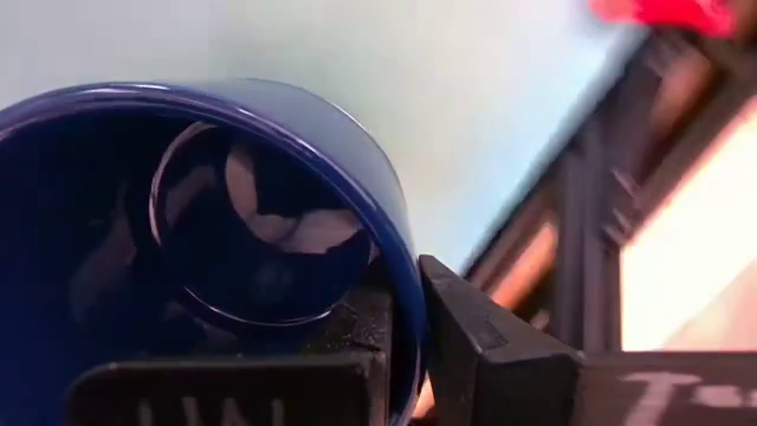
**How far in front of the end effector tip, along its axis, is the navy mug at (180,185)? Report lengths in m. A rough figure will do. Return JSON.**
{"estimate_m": 0.03}

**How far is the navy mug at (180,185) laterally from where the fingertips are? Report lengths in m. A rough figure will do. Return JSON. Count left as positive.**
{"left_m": 0.08}

